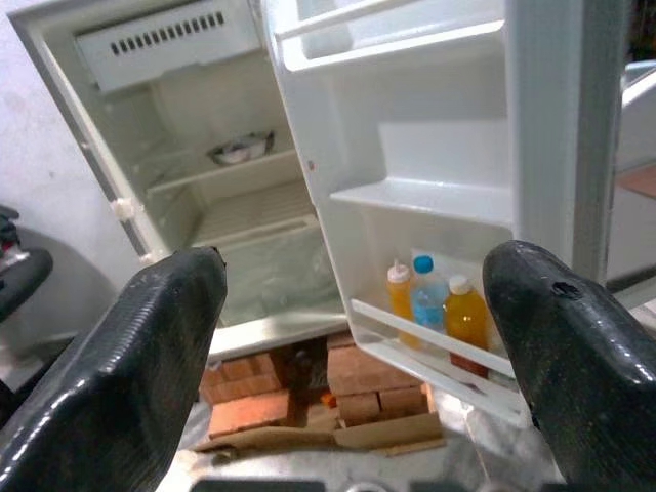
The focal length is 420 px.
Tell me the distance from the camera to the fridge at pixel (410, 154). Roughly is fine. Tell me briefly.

Maybe 23 inches.

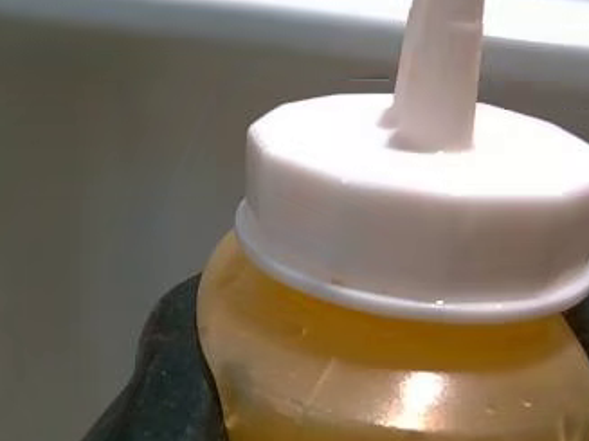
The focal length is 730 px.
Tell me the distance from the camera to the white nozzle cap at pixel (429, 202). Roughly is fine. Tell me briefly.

Maybe 2 inches.

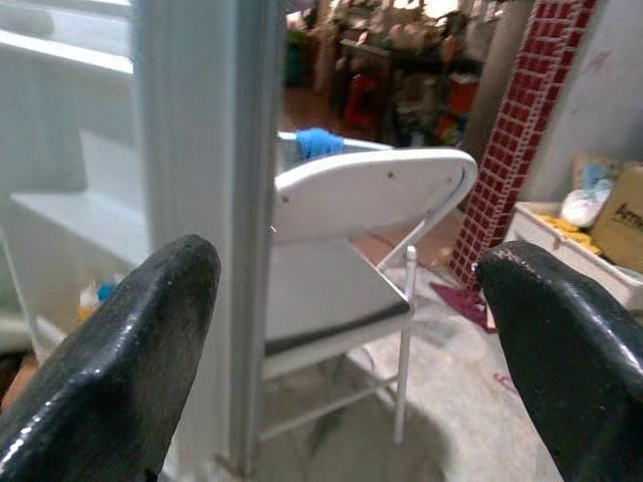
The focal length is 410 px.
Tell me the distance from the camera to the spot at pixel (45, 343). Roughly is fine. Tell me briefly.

Maybe 26 inches.

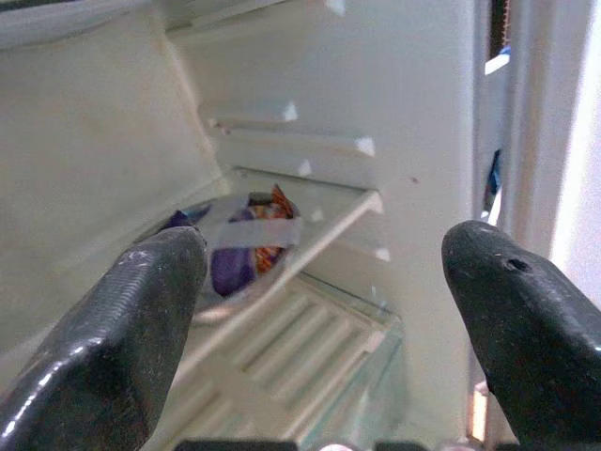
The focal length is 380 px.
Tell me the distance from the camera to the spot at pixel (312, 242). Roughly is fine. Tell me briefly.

Maybe 12 inches.

